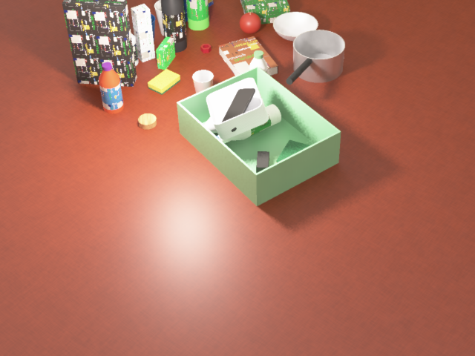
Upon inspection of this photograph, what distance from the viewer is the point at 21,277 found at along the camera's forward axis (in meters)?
2.22

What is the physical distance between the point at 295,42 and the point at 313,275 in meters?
0.94

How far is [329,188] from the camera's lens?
2.43m

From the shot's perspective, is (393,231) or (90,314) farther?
(393,231)

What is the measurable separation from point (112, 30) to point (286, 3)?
702 mm

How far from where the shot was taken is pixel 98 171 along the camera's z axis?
250.8 centimetres

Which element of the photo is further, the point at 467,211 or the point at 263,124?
the point at 263,124

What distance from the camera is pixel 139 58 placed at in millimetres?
2912

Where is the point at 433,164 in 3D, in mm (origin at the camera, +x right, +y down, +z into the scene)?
(574, -40, 2490)

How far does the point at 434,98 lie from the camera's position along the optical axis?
2715mm

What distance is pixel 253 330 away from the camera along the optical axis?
6.805ft

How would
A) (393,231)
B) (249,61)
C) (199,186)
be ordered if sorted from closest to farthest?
(393,231) < (199,186) < (249,61)

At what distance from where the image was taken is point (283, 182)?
239.6 cm

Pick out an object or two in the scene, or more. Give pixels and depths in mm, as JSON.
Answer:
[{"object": "pot", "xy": [317, 49], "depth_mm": 2896}]

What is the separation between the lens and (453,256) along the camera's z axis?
87.69 inches

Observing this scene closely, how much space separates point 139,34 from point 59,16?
0.46 metres

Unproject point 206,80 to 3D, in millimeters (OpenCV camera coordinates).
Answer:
(-99, -313, 2728)
